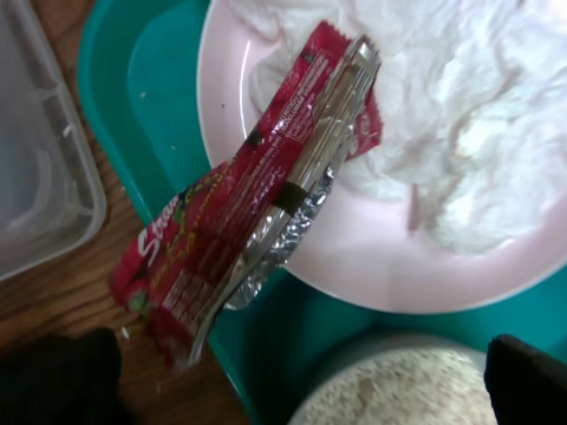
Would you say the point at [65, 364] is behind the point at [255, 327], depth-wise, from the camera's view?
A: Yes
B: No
B
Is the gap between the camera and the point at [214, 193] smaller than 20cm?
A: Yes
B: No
A
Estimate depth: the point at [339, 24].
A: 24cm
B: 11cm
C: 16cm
C
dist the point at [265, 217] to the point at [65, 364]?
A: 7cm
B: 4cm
A
